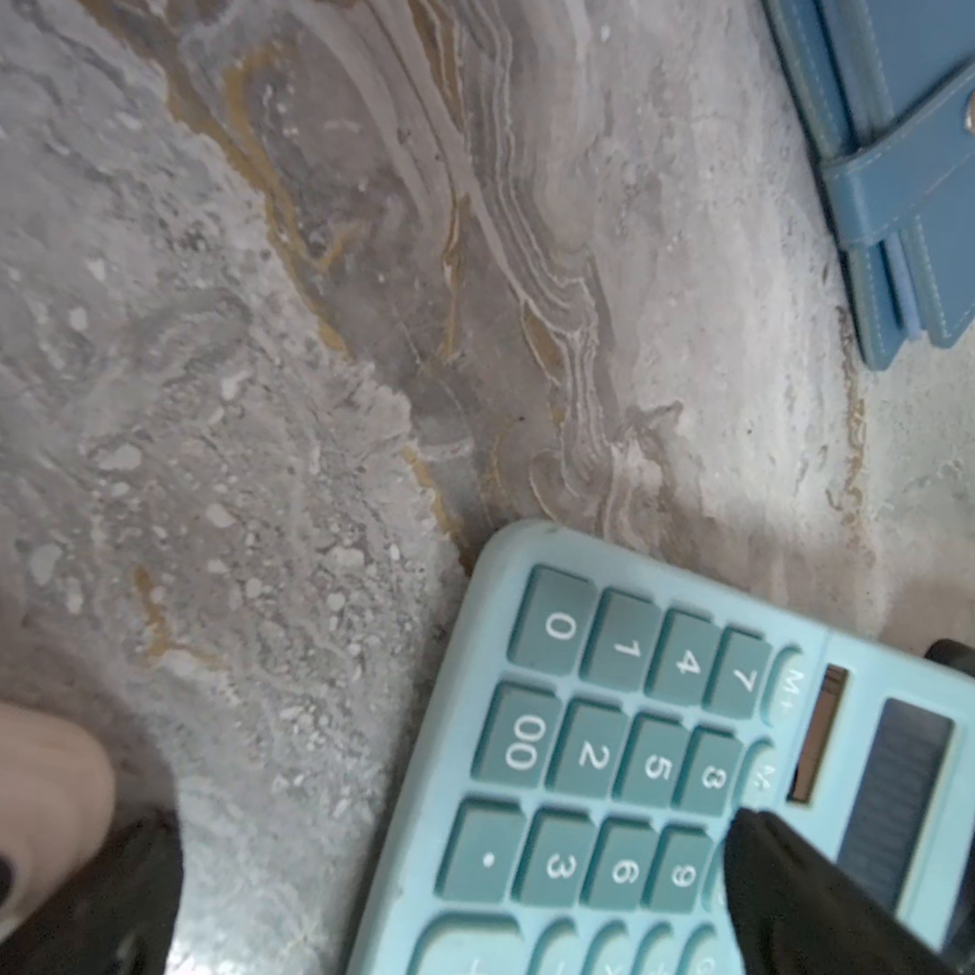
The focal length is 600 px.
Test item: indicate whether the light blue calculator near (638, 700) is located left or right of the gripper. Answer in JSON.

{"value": "right"}

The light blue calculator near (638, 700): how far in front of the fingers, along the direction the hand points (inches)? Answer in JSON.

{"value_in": 1.2}

